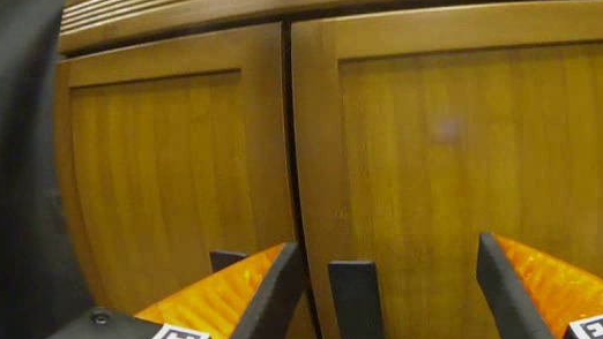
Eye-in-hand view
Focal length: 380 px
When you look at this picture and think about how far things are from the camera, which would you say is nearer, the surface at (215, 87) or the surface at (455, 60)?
the surface at (455, 60)
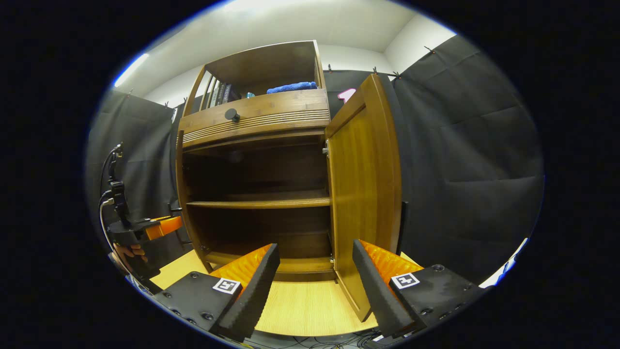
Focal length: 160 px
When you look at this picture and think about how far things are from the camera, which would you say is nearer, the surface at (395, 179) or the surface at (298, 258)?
the surface at (395, 179)
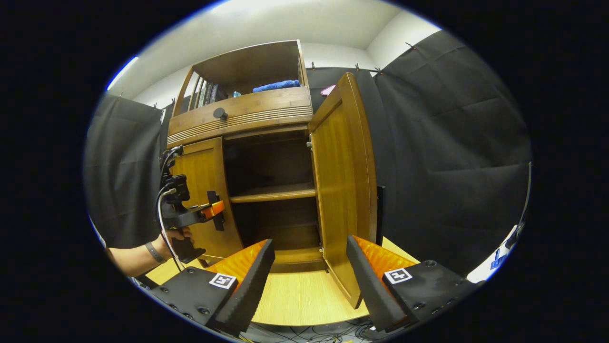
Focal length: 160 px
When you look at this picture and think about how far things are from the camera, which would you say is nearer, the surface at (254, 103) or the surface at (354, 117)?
the surface at (354, 117)
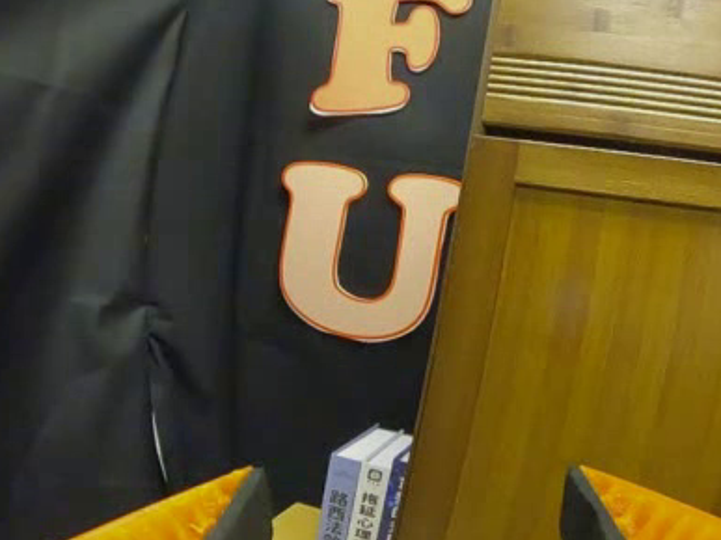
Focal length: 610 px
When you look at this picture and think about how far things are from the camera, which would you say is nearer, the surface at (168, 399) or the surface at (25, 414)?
the surface at (25, 414)
